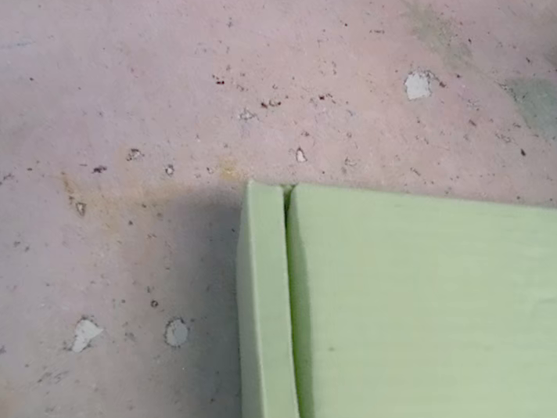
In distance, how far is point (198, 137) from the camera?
0.175 m

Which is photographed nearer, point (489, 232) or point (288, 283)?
point (288, 283)

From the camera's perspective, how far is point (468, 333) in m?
0.118

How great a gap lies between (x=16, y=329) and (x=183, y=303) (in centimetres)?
4.2

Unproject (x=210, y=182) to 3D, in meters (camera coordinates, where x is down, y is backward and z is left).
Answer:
(-0.006, -0.168, 0.021)

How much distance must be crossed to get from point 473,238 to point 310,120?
0.256ft

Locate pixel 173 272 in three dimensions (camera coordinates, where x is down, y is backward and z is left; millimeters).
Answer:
(18, -151, 30)

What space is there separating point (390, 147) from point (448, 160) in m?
0.024

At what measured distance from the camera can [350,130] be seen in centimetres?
19.4

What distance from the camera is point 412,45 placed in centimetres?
22.3

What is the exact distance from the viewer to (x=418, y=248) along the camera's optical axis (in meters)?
0.126

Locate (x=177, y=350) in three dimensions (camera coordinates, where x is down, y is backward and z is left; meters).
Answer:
(0.037, -0.141, 0.027)

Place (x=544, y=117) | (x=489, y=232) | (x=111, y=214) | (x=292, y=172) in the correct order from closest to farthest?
(x=489, y=232)
(x=111, y=214)
(x=292, y=172)
(x=544, y=117)

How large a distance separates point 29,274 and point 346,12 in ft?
0.490

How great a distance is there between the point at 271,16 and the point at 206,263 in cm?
9.7

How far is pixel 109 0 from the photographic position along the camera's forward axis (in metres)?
0.191

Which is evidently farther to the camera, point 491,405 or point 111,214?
point 111,214

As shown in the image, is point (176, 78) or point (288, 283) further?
point (176, 78)

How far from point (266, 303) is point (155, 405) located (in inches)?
1.88

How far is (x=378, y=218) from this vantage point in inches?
4.97

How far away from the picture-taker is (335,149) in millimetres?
187

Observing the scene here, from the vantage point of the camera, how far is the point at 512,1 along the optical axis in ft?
0.839

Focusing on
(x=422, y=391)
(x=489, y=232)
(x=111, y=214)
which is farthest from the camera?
(x=111, y=214)
